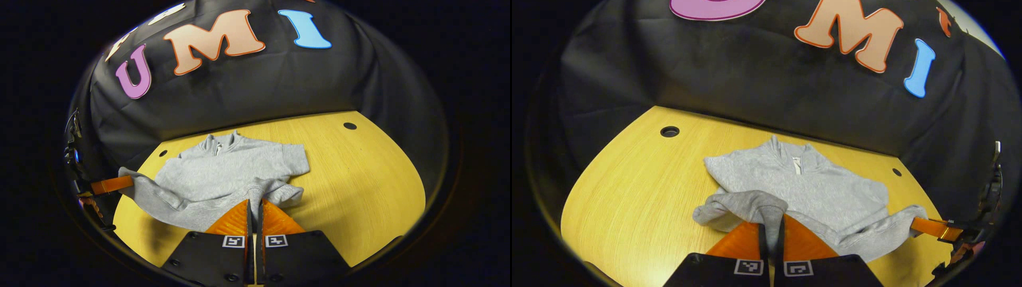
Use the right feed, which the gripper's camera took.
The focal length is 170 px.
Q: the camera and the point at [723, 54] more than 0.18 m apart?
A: yes
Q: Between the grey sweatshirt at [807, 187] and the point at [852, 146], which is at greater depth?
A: the point at [852, 146]
